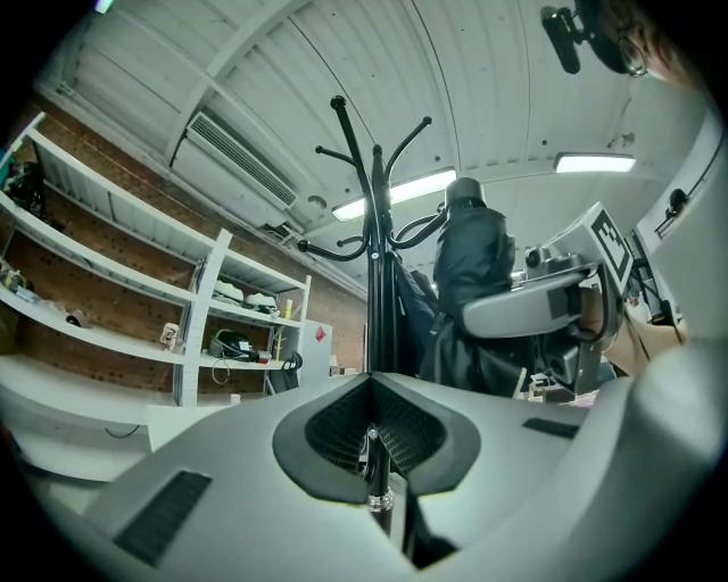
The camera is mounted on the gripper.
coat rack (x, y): (x=377, y=229)
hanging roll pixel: Not visible
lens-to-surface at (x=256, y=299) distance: 1.41 m
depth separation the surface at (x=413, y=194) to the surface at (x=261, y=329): 0.47 m
